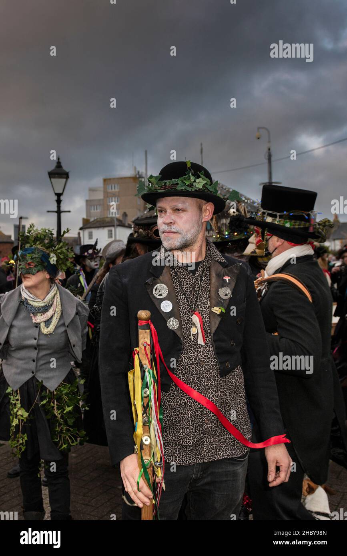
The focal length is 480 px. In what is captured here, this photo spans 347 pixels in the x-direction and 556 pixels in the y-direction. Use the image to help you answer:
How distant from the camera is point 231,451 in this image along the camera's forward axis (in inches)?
94.3

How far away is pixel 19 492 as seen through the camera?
476 cm

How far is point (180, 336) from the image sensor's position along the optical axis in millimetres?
2340

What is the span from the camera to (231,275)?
2.58 meters

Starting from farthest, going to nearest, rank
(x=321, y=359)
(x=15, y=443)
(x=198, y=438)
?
(x=15, y=443), (x=321, y=359), (x=198, y=438)

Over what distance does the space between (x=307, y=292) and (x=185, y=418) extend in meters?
1.35

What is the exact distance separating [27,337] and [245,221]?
6.84 feet

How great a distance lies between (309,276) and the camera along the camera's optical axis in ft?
11.0

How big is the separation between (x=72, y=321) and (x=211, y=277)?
209 cm

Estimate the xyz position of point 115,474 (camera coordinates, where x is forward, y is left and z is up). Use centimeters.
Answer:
(532, 64, -219)

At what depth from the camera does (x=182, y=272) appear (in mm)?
2521

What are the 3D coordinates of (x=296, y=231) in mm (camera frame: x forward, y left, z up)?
(3504, -902, 345)

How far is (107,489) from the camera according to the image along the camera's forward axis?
4.87m

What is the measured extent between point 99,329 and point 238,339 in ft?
10.1

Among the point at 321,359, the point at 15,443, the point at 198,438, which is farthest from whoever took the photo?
the point at 15,443

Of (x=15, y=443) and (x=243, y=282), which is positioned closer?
(x=243, y=282)

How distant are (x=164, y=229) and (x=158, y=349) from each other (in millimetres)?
615

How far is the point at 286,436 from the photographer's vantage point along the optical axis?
3.26m

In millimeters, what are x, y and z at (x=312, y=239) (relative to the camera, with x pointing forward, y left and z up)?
(3582, -1045, 293)

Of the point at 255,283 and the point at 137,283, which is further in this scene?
the point at 255,283

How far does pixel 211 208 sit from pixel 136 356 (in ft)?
3.23

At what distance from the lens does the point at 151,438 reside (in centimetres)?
211

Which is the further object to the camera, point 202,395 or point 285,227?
point 285,227
